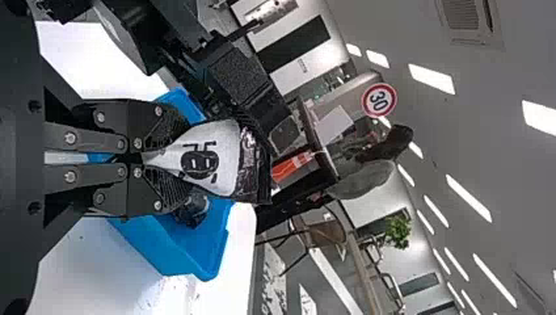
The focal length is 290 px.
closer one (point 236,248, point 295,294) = point 236,248
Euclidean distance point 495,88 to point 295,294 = 9.7 ft
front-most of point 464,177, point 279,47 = point 464,177
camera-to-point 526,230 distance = 11.7 ft
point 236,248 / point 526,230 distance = 14.4 ft
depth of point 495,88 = 9.7 ft
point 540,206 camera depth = 10.2 ft
